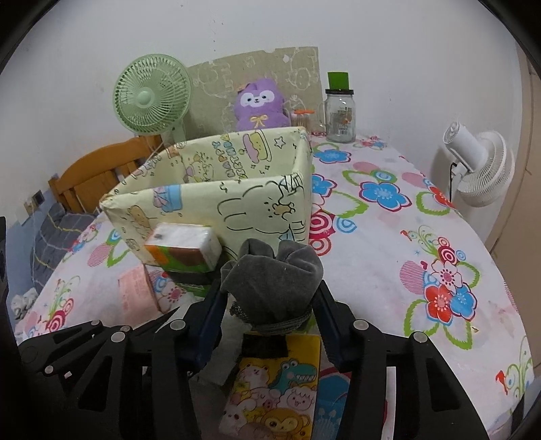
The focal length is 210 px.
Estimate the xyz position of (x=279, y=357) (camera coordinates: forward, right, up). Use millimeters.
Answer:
(109, 6, -75)

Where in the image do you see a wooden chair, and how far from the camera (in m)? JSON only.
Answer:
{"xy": [98, 176], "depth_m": 0.687}

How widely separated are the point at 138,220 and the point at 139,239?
0.032 meters

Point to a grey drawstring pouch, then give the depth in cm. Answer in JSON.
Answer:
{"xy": [272, 274], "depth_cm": 9.7}

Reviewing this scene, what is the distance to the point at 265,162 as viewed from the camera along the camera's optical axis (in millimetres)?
259

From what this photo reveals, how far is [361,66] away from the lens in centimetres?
42.6

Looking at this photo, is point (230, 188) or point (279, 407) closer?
point (279, 407)

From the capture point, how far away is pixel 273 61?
45.5 cm

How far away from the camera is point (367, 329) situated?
0.231 ft

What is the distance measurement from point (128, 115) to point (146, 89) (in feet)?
0.290

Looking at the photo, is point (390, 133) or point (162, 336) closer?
point (162, 336)

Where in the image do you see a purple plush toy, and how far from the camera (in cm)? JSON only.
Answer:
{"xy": [259, 105], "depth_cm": 45.7}

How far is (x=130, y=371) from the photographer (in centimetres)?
4.9

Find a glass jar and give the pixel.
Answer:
(340,115)

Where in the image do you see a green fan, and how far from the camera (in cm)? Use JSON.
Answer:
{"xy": [152, 98], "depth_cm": 34.5}

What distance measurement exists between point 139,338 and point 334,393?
0.120 metres

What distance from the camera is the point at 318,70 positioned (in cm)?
45.9

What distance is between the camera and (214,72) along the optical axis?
482mm

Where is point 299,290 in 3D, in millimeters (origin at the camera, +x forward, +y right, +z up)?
(96, 15, -28)

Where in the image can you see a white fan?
(480, 169)

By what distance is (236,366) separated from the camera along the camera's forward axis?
0.110 m

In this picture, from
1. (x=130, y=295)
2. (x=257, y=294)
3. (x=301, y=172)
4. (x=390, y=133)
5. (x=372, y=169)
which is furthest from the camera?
(x=390, y=133)

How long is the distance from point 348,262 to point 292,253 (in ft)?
0.344
